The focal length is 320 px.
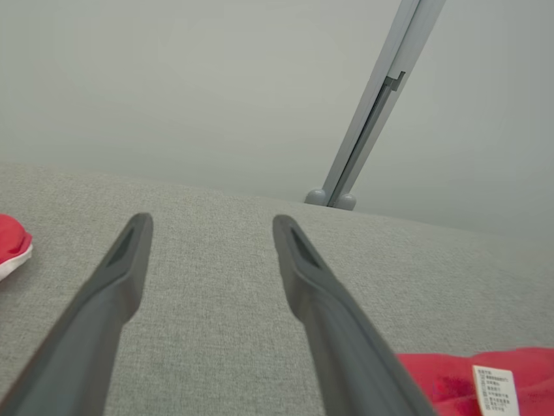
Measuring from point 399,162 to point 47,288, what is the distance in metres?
0.68

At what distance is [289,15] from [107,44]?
31.1cm

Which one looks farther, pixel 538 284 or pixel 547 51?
pixel 547 51

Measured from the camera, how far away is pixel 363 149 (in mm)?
692

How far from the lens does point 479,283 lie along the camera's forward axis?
353 mm

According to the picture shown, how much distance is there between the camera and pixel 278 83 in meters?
0.58

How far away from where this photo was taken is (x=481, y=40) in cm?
59.6

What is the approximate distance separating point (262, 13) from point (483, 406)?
554mm

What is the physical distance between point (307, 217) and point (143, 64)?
404 millimetres

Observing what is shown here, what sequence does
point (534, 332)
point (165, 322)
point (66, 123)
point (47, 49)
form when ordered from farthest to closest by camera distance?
point (66, 123), point (47, 49), point (534, 332), point (165, 322)

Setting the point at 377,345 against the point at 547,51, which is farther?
the point at 547,51

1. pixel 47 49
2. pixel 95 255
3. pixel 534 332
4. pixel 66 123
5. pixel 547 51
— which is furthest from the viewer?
pixel 547 51

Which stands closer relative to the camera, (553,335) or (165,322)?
(165,322)

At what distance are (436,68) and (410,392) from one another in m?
0.67

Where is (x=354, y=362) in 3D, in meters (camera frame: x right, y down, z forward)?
(0.015, 0.030, 0.065)

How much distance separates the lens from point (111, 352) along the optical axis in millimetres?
66

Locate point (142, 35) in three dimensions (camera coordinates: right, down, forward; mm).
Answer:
(-225, -293, 501)

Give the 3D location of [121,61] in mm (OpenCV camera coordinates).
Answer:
(-272, -259, 517)

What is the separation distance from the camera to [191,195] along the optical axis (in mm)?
358

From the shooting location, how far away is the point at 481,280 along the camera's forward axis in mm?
359

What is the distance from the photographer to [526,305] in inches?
13.44

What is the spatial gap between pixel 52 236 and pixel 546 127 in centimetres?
88.4

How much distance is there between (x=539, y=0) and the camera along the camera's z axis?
1.870 ft
